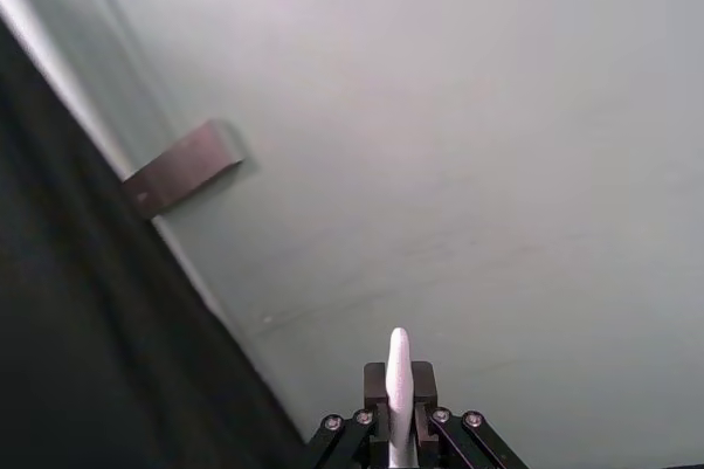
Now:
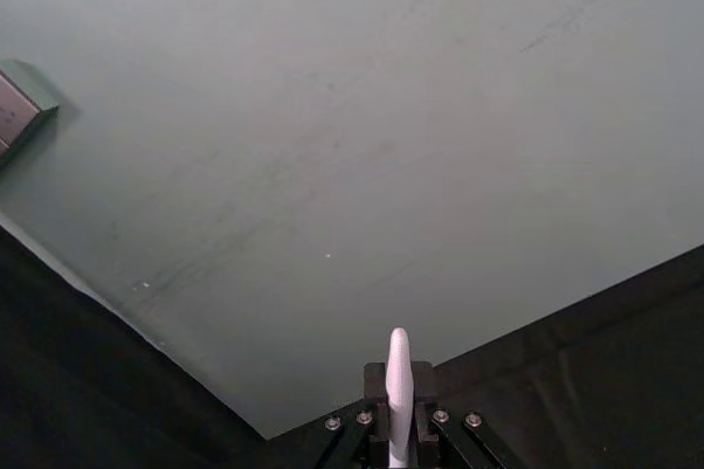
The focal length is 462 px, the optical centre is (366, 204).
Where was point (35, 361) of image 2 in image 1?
[168, 365]
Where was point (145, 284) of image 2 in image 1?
[268, 319]
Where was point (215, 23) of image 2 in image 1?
[391, 121]
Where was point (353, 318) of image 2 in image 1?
[448, 398]
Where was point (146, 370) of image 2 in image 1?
[251, 395]
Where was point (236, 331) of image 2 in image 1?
[336, 381]
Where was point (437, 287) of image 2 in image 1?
[538, 390]
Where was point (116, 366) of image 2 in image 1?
[227, 386]
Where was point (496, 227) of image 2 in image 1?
[610, 348]
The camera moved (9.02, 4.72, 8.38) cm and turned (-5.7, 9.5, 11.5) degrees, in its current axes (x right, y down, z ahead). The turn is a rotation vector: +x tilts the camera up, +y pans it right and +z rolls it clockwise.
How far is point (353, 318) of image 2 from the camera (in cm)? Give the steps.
Same point in image 1: (448, 398)
Lens distortion: small
Without the rotation = (448, 398) rotated by (5.7, -9.5, -11.5) degrees = (400, 331)
Disparity in x = 400 - 353 = 47 px
Pixels from centre = 400 - 366 = 34 px
Depth = (focal length * move right - pixels from centre * move ahead) / disparity = (462 * 9.02 - 34 * 8.38) / 47 = (4167.24 - 284.92) / 47 = 3882.32 / 47 = 82.6 cm
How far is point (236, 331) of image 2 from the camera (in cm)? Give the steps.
Same point in image 1: (336, 381)
Lens distortion: small
Without the rotation = (336, 381) rotated by (5.7, -9.5, -11.5) degrees = (292, 343)
Disparity in x = 292 - 236 = 56 px
Pixels from centre = 292 - 366 = -74 px
Depth = (focal length * move right - pixels from centre * move ahead) / disparity = (462 * 9.02 - (-74) * 8.38) / 56 = (4167.24 - (-620.12)) / 56 = 4787.36 / 56 = 85.5 cm
